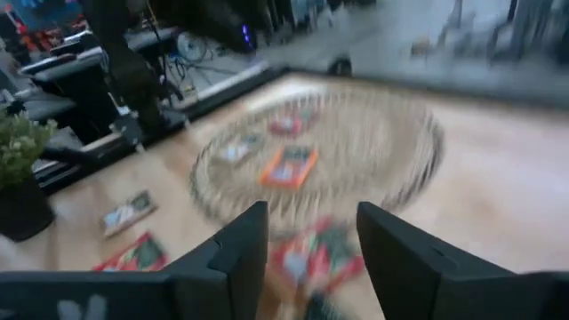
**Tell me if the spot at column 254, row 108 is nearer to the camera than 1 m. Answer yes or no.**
yes

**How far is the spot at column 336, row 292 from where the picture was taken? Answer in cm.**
Looks like 24 cm.

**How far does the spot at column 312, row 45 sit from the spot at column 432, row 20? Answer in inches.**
Approximately 63 in.

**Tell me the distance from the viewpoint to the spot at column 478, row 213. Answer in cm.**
I'd estimate 27 cm.

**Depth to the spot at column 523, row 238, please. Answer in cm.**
Roughly 24 cm from the viewpoint.

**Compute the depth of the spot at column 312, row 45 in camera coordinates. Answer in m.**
4.16 m from the camera.

